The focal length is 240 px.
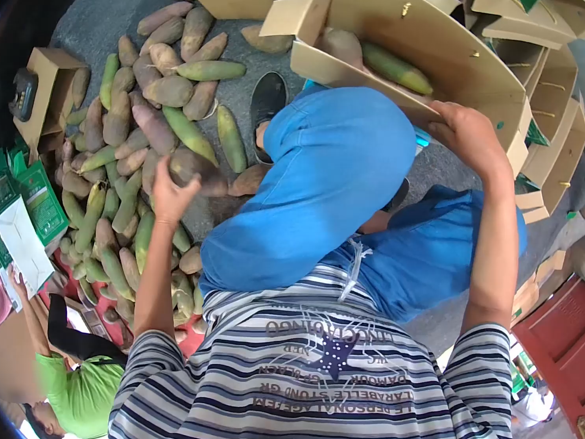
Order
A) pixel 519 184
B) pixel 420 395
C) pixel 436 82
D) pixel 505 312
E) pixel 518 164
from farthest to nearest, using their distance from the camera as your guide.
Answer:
1. pixel 519 184
2. pixel 436 82
3. pixel 518 164
4. pixel 505 312
5. pixel 420 395

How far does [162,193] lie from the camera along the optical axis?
39.4 centimetres

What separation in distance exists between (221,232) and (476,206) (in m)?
0.388

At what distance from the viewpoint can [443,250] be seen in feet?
1.039

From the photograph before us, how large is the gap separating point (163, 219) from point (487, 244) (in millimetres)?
500

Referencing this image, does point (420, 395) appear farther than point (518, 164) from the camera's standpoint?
No

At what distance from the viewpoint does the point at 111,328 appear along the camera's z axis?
89.3cm

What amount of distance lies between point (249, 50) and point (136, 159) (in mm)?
455

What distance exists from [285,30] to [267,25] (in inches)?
1.61

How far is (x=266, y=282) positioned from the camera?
331mm

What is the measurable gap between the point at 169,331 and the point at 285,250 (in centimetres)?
28.5

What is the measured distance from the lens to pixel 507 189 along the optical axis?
19.4 centimetres

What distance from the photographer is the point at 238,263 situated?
0.325 metres

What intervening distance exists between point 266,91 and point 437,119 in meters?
0.424

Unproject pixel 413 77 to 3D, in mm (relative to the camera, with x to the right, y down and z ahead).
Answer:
(251, -303, 402)

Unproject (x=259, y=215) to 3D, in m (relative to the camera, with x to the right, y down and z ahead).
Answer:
(-0.039, -0.004, 0.285)

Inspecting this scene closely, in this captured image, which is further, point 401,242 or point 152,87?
point 152,87

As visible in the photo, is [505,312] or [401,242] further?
[401,242]

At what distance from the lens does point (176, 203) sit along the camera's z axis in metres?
0.394

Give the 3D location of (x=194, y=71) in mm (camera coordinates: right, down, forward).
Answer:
(-232, -334, 446)

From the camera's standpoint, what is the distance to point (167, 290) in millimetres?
363

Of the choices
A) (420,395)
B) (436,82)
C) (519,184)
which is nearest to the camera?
(420,395)

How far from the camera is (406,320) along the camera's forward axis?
39.0 centimetres
